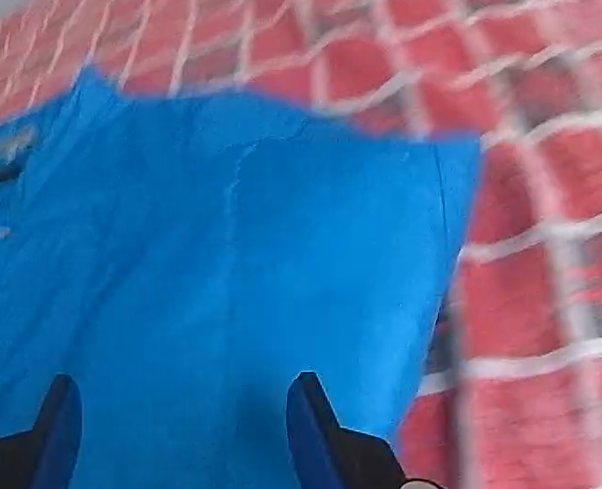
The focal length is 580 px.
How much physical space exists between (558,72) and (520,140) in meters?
0.052

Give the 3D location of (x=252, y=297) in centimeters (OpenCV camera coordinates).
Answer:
(-1.7, 1.9, 20.0)

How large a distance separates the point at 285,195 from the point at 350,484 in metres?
0.147

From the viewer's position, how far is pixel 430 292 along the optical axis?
0.612 feet

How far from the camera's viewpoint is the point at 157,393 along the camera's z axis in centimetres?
19.1

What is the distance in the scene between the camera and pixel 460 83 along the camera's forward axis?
27.1cm

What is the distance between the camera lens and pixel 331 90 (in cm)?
29.8

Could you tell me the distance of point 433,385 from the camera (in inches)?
7.56

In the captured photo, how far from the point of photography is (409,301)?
0.598 feet

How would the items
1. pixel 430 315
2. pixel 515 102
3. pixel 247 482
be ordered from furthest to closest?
pixel 515 102 > pixel 430 315 > pixel 247 482

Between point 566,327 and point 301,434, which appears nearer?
point 301,434

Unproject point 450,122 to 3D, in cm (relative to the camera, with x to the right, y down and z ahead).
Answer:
(7.1, -5.6, 25.8)

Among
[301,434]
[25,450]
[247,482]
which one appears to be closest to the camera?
[25,450]

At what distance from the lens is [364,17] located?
328 millimetres

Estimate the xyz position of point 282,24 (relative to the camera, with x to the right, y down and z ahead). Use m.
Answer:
(-0.008, -0.141, 0.350)

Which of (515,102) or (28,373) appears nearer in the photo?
(28,373)

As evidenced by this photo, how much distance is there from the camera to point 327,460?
0.311 feet

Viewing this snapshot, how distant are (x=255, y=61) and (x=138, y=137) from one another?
93 mm

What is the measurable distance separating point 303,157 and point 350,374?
0.099 metres

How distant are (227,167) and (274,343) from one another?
0.098 meters

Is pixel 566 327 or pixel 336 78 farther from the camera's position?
pixel 336 78

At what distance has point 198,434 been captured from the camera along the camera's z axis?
0.179 meters

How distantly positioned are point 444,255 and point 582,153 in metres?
0.090
